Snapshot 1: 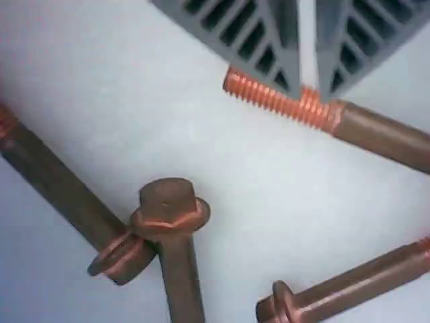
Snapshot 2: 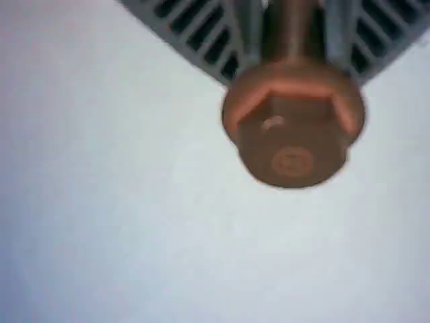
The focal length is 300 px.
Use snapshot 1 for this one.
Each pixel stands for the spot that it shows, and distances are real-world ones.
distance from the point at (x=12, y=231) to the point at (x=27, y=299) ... 1.6 inches
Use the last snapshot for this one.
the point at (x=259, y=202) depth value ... 11.4 inches
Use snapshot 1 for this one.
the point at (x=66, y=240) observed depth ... 6.9 inches
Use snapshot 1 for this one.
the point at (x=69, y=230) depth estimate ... 7.0 inches
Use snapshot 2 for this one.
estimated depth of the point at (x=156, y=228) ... 12.4 inches
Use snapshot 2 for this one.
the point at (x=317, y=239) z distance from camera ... 10.9 inches
